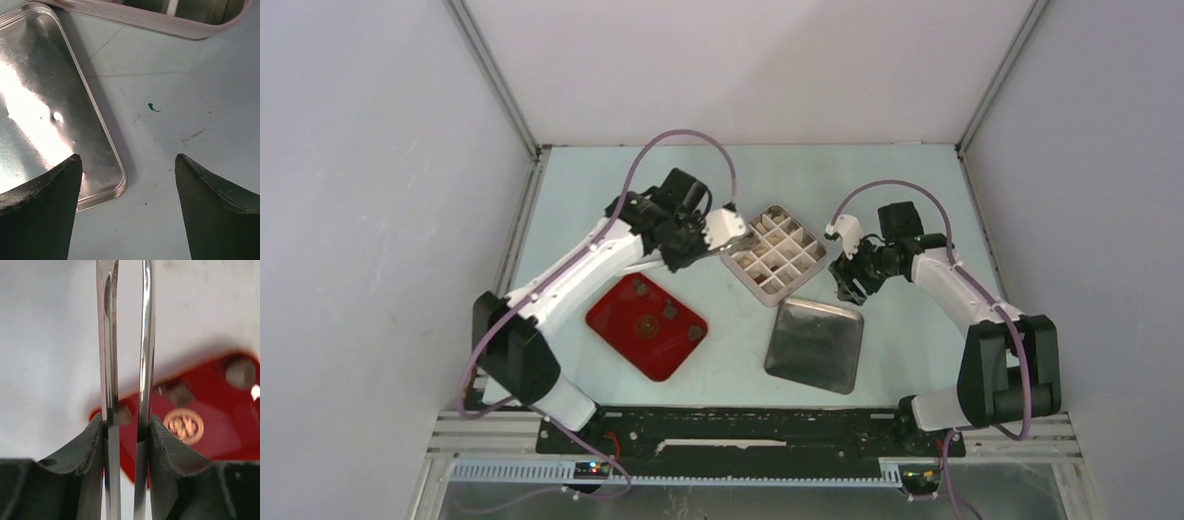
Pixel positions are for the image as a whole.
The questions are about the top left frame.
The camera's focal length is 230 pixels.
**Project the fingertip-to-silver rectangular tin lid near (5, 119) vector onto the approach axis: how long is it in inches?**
2.6 in

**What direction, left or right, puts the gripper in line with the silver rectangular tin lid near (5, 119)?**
left

